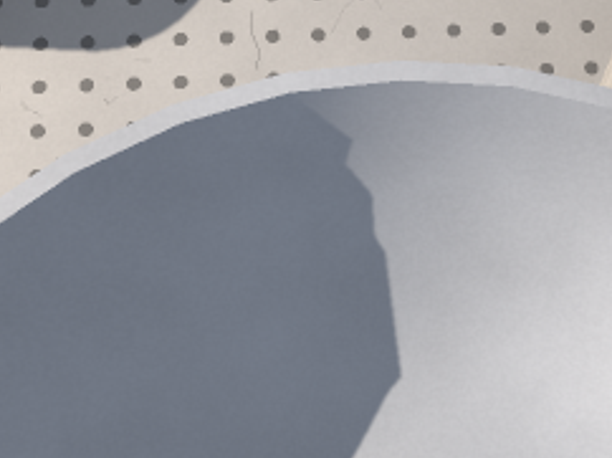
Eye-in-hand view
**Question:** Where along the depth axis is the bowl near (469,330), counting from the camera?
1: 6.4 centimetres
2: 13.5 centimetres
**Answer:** 2

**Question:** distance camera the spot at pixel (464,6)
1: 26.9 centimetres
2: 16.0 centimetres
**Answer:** 2

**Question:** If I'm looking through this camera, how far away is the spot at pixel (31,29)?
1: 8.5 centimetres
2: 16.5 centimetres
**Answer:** 2

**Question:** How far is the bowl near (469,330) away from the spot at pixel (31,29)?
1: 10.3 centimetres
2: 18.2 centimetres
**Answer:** 1

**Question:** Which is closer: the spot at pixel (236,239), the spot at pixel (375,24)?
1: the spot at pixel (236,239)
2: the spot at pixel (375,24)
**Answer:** 1

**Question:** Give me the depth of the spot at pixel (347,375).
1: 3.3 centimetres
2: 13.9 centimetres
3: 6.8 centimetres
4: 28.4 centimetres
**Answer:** 2

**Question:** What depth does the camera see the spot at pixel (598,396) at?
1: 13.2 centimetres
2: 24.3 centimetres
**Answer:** 1

